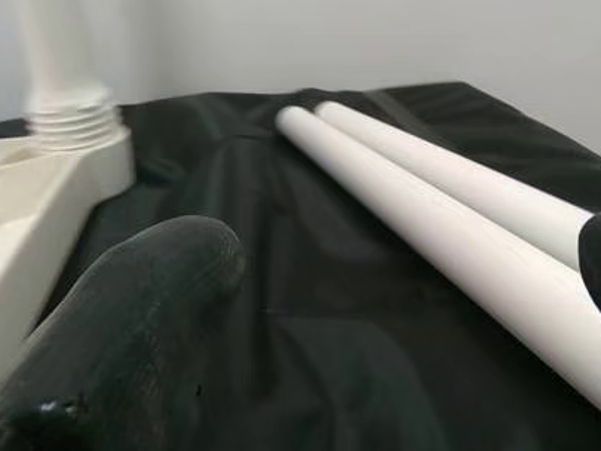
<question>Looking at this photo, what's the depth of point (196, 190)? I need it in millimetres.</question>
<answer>The depth is 361 mm.</answer>
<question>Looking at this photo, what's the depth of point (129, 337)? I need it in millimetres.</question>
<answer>The depth is 69 mm.</answer>
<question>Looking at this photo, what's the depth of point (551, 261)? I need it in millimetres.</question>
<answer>The depth is 228 mm.</answer>
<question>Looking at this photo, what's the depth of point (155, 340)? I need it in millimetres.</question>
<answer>The depth is 71 mm.</answer>
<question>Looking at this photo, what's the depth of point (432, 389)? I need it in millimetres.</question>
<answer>The depth is 212 mm.</answer>
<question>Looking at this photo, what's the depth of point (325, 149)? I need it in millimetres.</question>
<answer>The depth is 373 mm.</answer>
